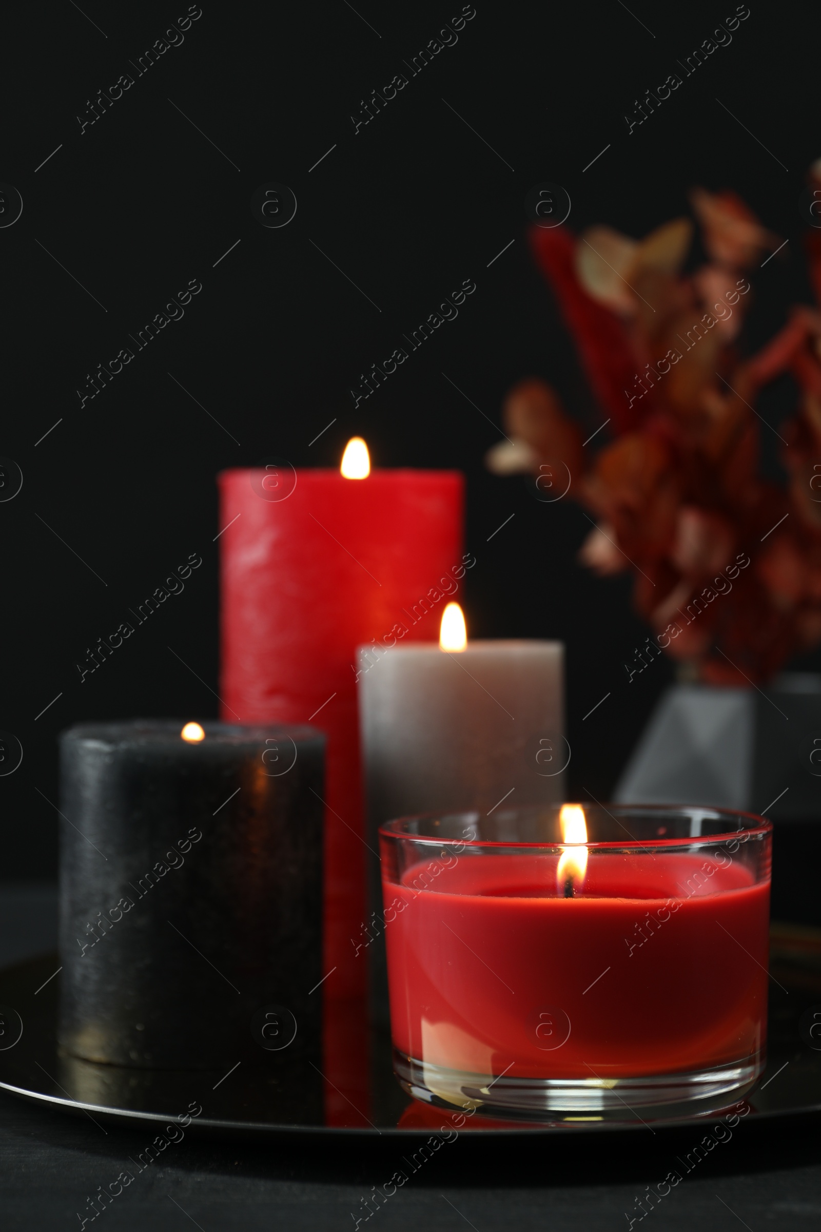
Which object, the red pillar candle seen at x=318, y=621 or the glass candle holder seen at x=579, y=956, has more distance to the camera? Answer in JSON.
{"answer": "red pillar candle"}

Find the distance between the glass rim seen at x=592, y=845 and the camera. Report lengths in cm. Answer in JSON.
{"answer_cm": 49}

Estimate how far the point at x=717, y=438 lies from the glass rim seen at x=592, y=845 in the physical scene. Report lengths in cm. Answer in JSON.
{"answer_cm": 27}

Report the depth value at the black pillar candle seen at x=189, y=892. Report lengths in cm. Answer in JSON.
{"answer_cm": 56}

